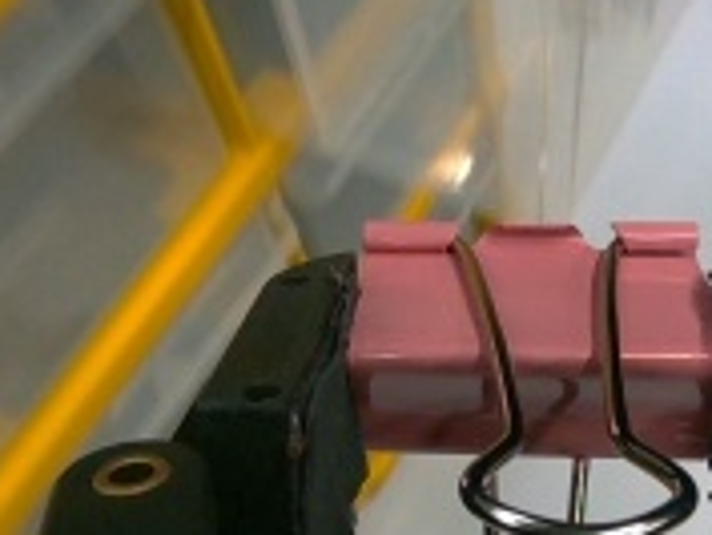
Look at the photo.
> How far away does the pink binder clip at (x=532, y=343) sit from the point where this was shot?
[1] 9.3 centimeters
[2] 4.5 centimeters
[1] 9.3 centimeters
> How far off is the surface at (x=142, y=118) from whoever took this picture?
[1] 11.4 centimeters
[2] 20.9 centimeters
[2] 20.9 centimeters
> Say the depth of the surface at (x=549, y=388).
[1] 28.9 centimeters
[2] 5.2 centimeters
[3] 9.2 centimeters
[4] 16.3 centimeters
[3] 9.2 centimeters
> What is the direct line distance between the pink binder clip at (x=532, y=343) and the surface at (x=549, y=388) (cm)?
0.5 centimeters
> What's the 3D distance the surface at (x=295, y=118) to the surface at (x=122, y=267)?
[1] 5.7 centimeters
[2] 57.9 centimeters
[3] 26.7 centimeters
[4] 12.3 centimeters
[1] 5.7 centimeters
